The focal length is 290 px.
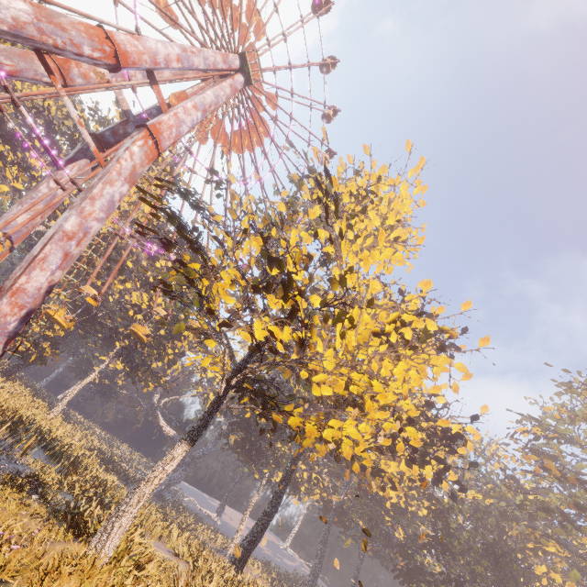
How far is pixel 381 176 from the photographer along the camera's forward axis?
45.2ft

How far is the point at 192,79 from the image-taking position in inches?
918

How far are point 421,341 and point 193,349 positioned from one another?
44.6m

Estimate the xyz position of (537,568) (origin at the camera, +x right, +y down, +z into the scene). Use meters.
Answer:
(30.63, 34.42, 36.78)

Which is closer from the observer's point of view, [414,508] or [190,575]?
[190,575]

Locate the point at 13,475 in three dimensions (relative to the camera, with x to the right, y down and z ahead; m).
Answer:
(-11.55, 7.50, 12.09)

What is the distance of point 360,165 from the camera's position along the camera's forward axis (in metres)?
13.8

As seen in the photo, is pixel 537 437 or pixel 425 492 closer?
pixel 425 492

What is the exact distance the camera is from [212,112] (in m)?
21.5

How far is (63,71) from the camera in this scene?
1756 cm

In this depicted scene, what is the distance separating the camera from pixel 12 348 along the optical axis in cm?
3016

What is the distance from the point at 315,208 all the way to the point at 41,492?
16.5 m

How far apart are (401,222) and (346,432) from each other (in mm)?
10737

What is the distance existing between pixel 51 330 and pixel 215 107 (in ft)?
94.2

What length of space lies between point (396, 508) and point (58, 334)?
52395 millimetres

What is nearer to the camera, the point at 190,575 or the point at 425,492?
the point at 190,575

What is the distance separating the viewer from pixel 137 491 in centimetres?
906

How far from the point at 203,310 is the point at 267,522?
19.8m

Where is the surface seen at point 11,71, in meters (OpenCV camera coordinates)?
(-15.38, -12.07, 16.00)

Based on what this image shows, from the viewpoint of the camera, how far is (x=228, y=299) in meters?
9.40

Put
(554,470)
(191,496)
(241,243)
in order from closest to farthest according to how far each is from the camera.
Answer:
1. (241,243)
2. (554,470)
3. (191,496)

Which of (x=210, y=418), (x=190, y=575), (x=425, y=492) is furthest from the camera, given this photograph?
(x=425, y=492)

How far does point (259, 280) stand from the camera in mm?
11625
